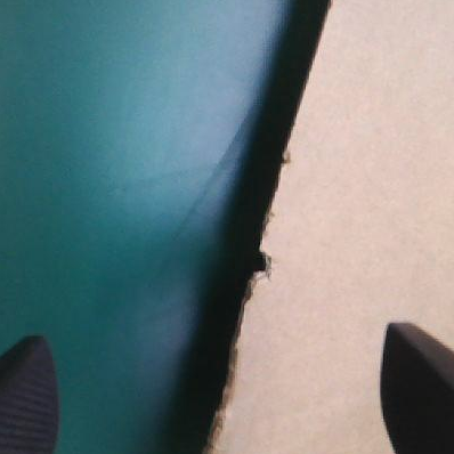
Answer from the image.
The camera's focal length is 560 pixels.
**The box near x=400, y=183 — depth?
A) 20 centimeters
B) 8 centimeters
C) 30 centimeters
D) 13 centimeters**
A)

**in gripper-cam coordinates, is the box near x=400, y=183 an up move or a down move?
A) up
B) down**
A)

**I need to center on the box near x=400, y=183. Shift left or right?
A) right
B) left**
A)

